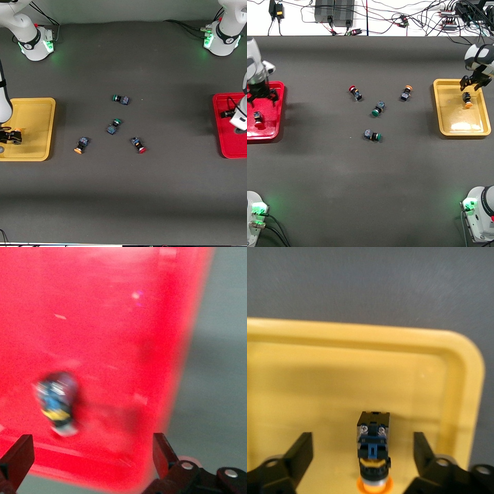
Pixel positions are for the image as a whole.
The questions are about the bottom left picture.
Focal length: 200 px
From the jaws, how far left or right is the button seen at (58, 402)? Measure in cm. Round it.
Left by 4 cm
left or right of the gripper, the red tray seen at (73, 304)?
Left
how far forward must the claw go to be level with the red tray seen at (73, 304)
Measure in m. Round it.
Approximately 0.06 m
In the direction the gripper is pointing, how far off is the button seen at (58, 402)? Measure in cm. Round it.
Approximately 6 cm
